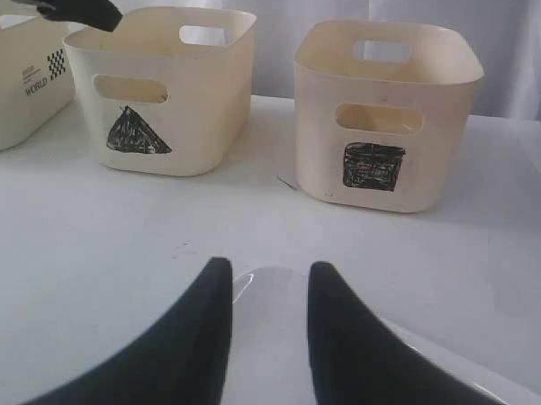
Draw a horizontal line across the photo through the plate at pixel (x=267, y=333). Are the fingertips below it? No.
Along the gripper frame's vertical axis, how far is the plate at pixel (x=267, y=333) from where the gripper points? Offset is 15.8cm down.
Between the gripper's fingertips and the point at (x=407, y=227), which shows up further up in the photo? The point at (x=407, y=227) is further up in the photo.
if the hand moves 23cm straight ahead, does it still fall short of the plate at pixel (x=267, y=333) no
